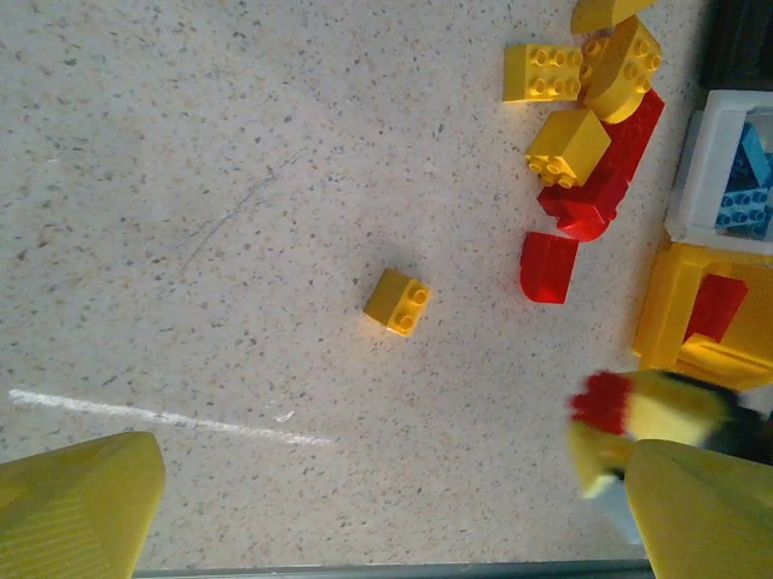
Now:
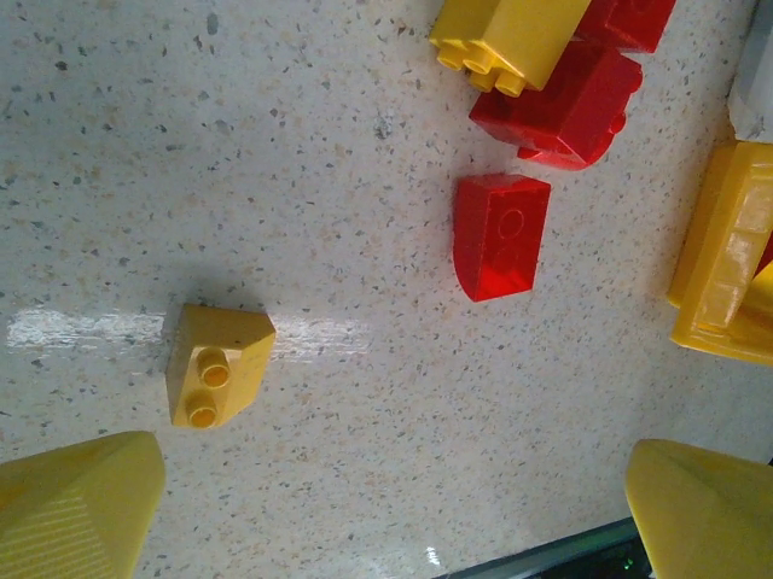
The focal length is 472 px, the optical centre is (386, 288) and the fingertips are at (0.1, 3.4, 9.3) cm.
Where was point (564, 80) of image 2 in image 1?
[594, 182]
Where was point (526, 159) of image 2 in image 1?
[560, 229]
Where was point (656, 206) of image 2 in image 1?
[626, 280]
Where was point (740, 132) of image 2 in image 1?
[674, 237]
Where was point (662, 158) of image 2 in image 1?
[630, 249]
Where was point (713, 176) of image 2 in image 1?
[658, 267]
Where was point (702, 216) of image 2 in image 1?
[653, 293]
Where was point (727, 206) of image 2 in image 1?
[669, 281]
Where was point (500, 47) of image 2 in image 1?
[568, 160]
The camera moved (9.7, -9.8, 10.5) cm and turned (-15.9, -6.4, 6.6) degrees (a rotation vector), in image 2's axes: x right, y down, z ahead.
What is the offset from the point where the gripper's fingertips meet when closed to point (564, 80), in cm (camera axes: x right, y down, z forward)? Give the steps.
Match in image 1: (594, 182)
Lens distortion: small
Corrected for the turn = (594, 182) rotated by (15.9, 6.4, -6.6) degrees = (667, -13)
Disparity in x = 667 − 564 = 103 px
Pixels from centre = 667 − 386 = 281 px
Depth = (focal length × move right − pixels from centre × move ahead) / disparity = (472 × 9.7 − 281 × 10.5) / 103 = (4578.4 − 2950.5) / 103 = 1627.9 / 103 = 15.8 cm
Right of the camera = (x − centre x) × depth / focal length = (564 − 386) × 15.8 / 472 = 6.0 cm
Down from the camera = (y − centre y) × depth / focal length = (80 − 288) × 15.8 / 472 = -7.0 cm
From the fingertips = (right, down, depth) − fingertips = (6.0, -7.0, 15.8) − (0.1, 3.4, 9.3) = (5.9, -10.4, 6.5) cm
Would closing now pinch that exact spot? no
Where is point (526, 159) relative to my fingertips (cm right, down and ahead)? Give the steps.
Match in image 1: (560, 229)
Lens distortion: small
Corrected for the turn = (560, 229) rotated by (15.9, 6.4, -6.6) degrees = (624, 54)
Disparity in y = 54 − 159 = -105 px
Pixels from centre = 54 − 288 = -234 px
Depth = (focal length × move down − pixels from centre × move ahead) / disparity = (472 × (-9.8) − (-234) × 10.5) / (-105) = (-4625.6 − (-2457)) / (-105) = -2168.6 / (-105) = 20.7 cm
Right of the camera = (x − centre x) × depth / focal length = (526 − 386) × 20.7 / 472 = 6.1 cm
Down from the camera = (y − centre y) × depth / focal length = (159 − 288) × 20.7 / 472 = -5.7 cm
From the fingertips = (right, down, depth) − fingertips = (6.1, -5.7, 20.7) − (0.1, 3.4, 9.3) = (6.0, -9.1, 11.4) cm
Would closing now pinch that exact spot? no
